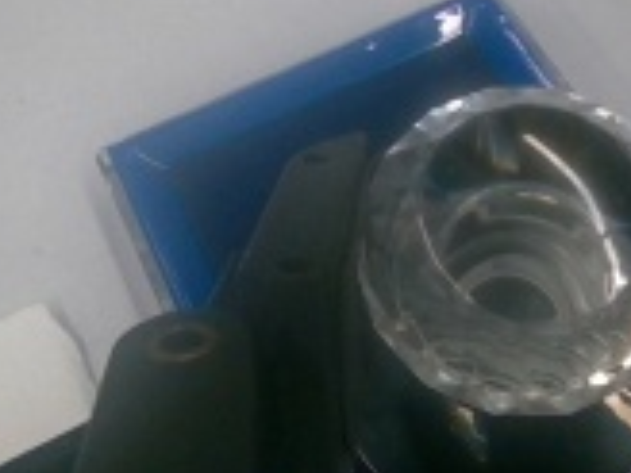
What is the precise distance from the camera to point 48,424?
160 millimetres

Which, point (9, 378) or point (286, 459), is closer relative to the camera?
point (286, 459)

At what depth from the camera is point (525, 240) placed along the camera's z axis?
0.316 feet

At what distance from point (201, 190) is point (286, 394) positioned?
0.084 m

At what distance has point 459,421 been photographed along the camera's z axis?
95 mm

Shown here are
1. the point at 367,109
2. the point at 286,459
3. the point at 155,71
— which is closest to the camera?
the point at 286,459

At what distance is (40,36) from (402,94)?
87mm

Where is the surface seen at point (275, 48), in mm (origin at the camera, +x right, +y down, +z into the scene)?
(-8, -43, 190)

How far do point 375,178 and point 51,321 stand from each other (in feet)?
0.300

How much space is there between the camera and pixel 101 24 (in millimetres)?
198

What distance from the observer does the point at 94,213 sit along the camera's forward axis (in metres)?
0.178

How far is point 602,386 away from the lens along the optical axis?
3.27 inches

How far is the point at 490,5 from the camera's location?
0.547 ft

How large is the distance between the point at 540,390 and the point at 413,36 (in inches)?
4.00

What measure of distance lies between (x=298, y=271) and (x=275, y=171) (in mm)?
80

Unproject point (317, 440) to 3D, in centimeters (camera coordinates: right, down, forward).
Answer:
(0.1, 2.0, 8.3)

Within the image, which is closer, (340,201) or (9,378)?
(340,201)

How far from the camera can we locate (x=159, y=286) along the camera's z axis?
160 mm

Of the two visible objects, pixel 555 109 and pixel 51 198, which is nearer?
pixel 555 109

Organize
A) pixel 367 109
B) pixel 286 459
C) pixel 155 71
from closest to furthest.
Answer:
pixel 286 459, pixel 367 109, pixel 155 71

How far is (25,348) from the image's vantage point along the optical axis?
0.547 feet

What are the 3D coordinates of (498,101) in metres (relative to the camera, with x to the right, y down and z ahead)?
(0.022, -0.016, 0.099)
